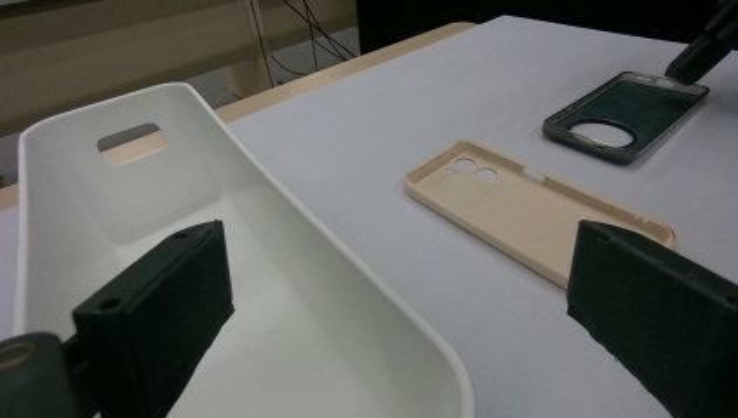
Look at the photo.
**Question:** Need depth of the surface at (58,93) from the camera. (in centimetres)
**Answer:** That's 128.9 centimetres.

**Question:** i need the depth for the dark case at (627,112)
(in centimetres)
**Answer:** It's roughly 35.2 centimetres from the lens.

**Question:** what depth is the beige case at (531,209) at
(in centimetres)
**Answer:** Approximately 26.4 centimetres.

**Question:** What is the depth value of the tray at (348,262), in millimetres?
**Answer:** That's 128 millimetres.

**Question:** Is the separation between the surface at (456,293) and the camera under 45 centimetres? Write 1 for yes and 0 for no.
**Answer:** 1

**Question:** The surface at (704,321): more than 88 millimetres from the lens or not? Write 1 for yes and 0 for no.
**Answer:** 0

